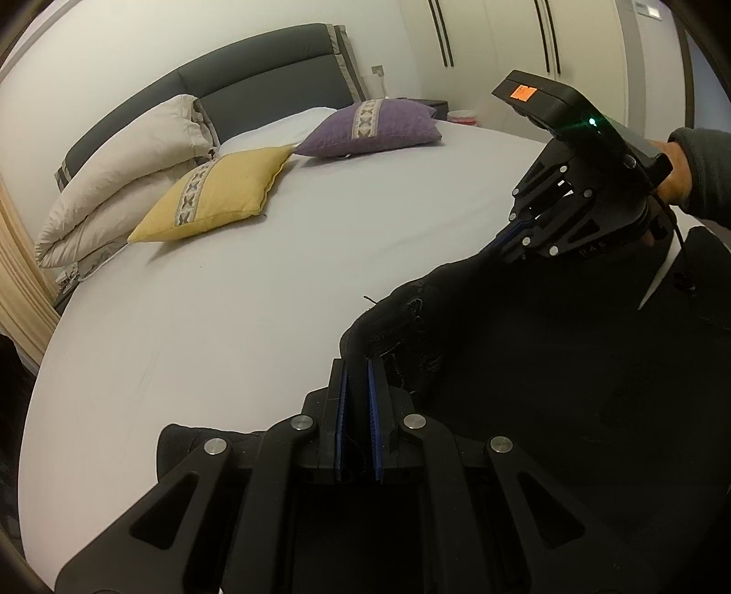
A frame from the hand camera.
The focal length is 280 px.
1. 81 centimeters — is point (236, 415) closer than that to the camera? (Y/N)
Y
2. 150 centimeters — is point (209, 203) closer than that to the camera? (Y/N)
Y
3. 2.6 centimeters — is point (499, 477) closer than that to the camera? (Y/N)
N
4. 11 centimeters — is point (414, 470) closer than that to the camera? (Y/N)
Y
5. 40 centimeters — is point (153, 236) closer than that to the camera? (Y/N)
N
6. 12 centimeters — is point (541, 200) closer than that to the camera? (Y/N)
N
